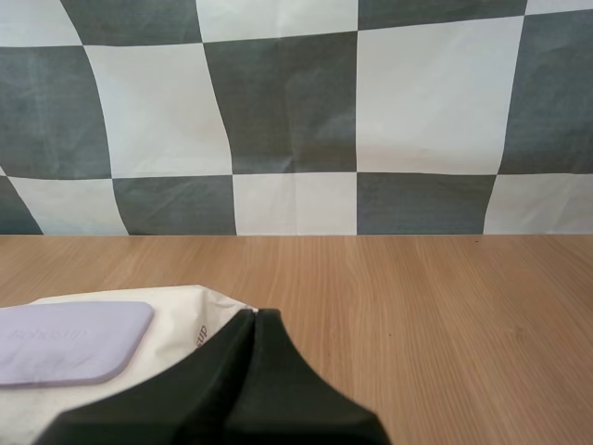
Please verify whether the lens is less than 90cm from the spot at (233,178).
Yes.
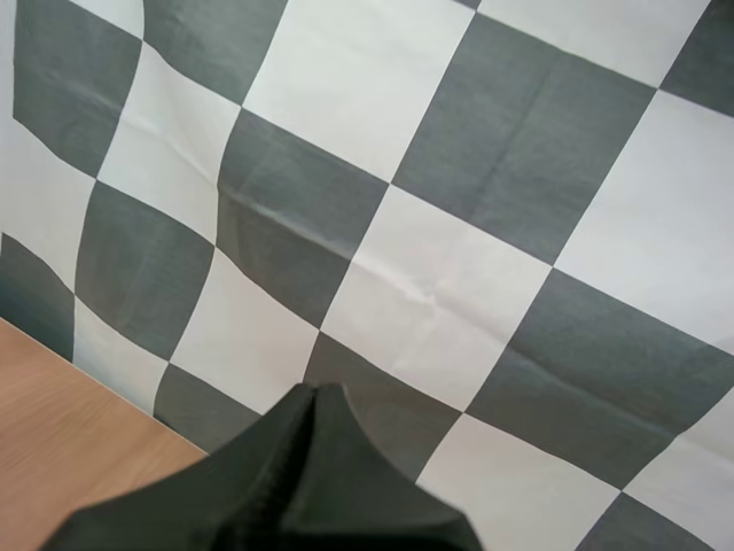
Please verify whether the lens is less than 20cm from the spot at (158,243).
No.
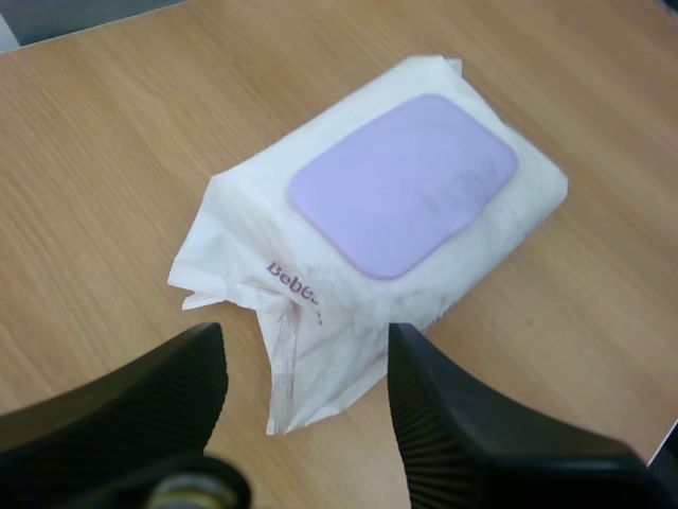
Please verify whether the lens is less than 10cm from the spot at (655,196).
No.
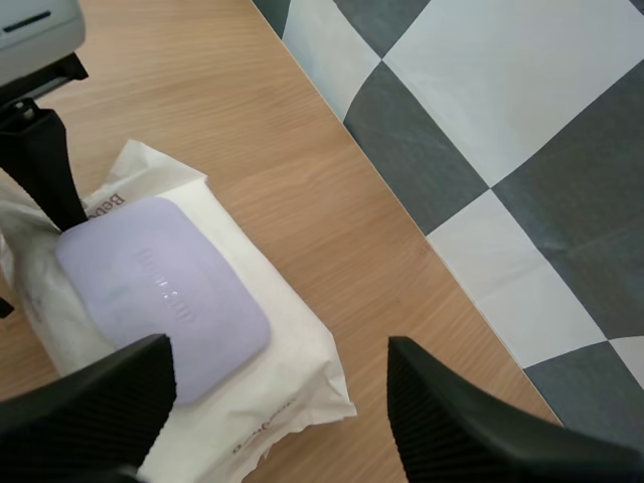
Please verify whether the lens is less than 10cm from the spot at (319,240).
No.
